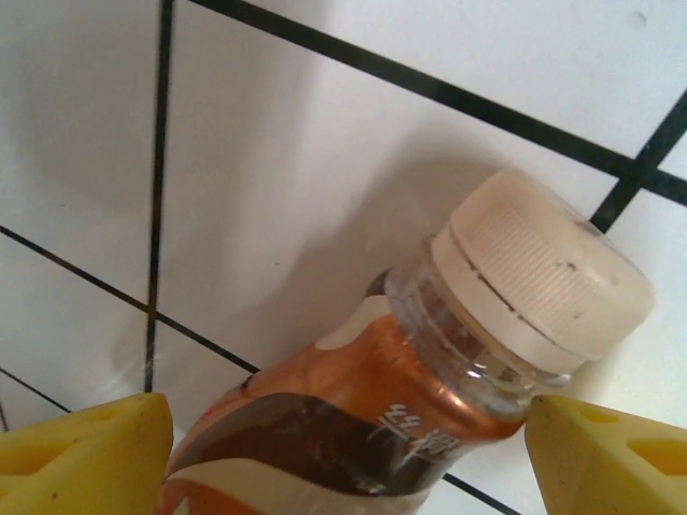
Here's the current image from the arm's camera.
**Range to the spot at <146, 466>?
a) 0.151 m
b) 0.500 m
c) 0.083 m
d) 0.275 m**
c)

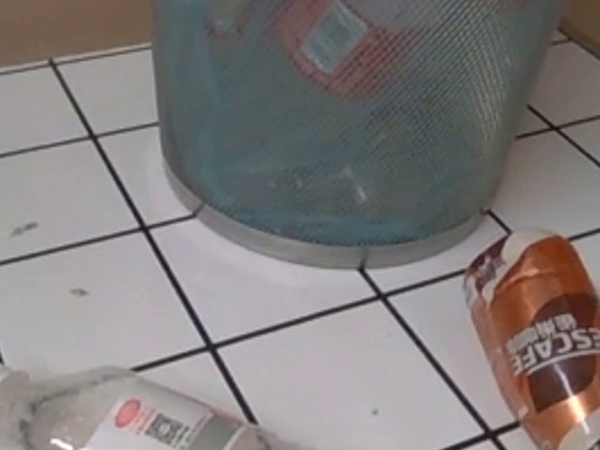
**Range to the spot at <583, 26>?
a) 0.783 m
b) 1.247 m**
a)

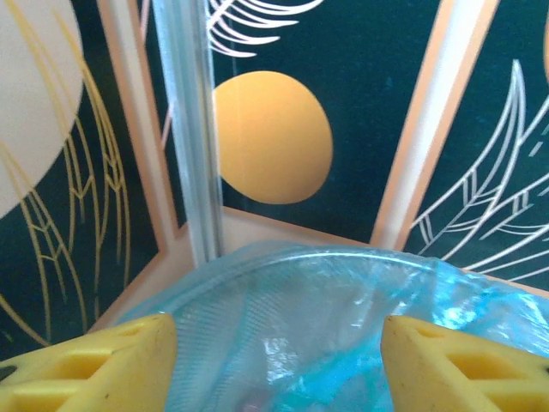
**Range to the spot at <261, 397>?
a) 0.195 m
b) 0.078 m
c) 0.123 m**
a)

